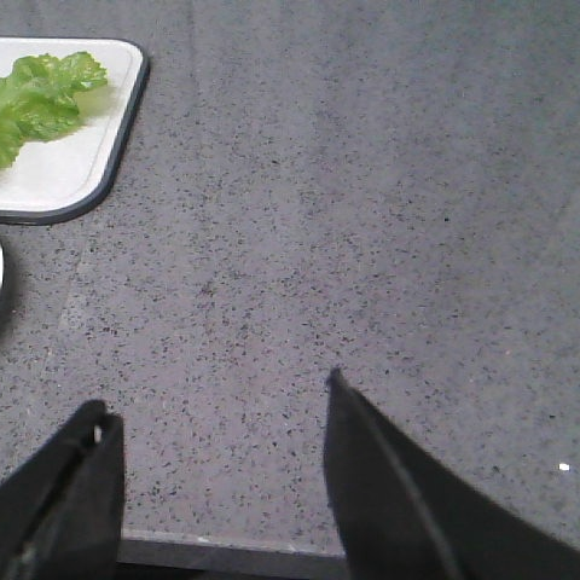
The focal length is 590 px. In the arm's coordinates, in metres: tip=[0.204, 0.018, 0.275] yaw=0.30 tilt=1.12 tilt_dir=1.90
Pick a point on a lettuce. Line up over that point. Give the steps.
Lettuce: pixel (25, 105)
Spot straight below the gripper: below the image
Gap right in the image: about -0.153 m
Gap up in the image: about 0.355 m
Image right, in the arm's axes = (cos(yaw), sin(yaw)) = (cos(0.30), sin(0.30)) = (0.955, 0.296)
Image up, in the arm's axes = (-sin(yaw), cos(yaw)) = (-0.296, 0.955)
Move = gap right * image right + gap up * image up = -0.153 * (0.955, 0.296) + 0.355 * (-0.296, 0.955) = (-0.251, 0.294) m
Target = tip + move = (0.204, 0.018) + (-0.251, 0.294) = (-0.047, 0.312) m
Distance to move = sqrt((-0.251)^2 + 0.294^2) = 0.387 m
Lined up before the move (within 0.02 m)? 0.387 >= 0.02, so no
